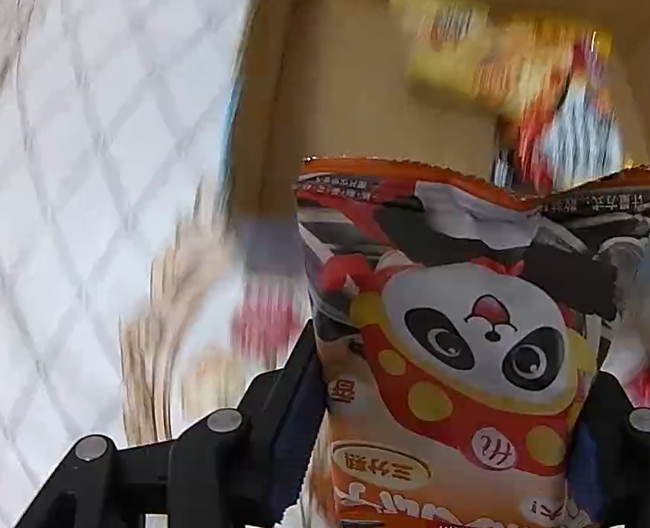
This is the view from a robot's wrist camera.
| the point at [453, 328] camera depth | 8 cm. |
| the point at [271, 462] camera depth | 7 cm. |
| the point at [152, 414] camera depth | 29 cm. |
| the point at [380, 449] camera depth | 10 cm. |
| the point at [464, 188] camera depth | 8 cm. |
